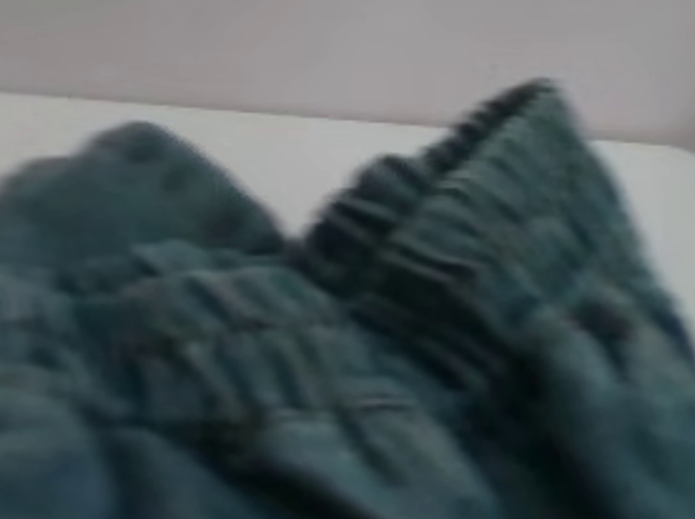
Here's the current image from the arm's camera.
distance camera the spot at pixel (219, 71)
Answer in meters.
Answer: It's about 0.48 meters away.
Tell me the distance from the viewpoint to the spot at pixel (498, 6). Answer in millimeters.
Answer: It's about 553 millimeters away.
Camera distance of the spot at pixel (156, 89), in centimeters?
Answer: The depth is 47 centimeters.
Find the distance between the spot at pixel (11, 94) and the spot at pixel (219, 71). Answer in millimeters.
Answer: About 73 millimeters, straight-line.
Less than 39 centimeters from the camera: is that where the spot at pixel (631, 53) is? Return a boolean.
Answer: False
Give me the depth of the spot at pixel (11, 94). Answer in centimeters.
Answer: It's roughly 43 centimeters from the lens.
